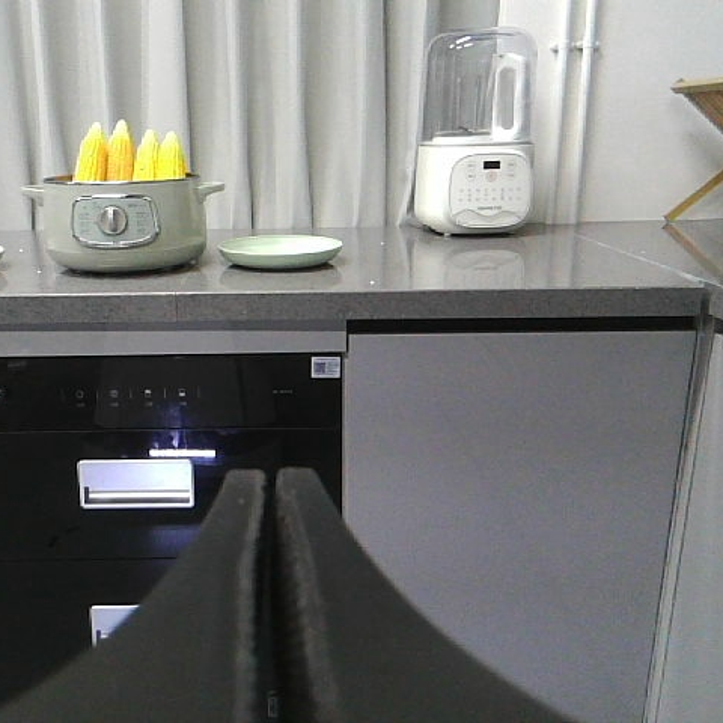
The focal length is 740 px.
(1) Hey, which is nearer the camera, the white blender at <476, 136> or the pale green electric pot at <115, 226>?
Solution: The pale green electric pot
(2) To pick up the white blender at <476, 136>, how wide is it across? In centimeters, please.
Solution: 21.5 centimeters
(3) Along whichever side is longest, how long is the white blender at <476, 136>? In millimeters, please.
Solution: 379 millimeters
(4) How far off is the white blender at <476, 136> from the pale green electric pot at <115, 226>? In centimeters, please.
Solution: 71.9 centimeters
